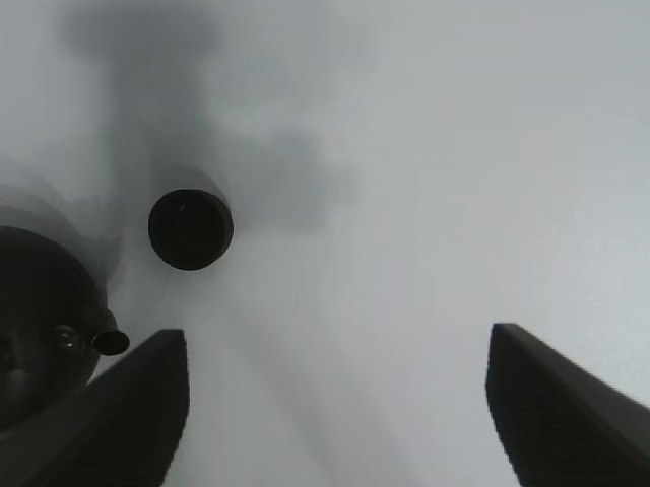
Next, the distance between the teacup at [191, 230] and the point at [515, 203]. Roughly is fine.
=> 20cm
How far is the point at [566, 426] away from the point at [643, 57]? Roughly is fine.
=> 28cm
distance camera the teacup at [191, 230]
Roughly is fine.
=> 31cm
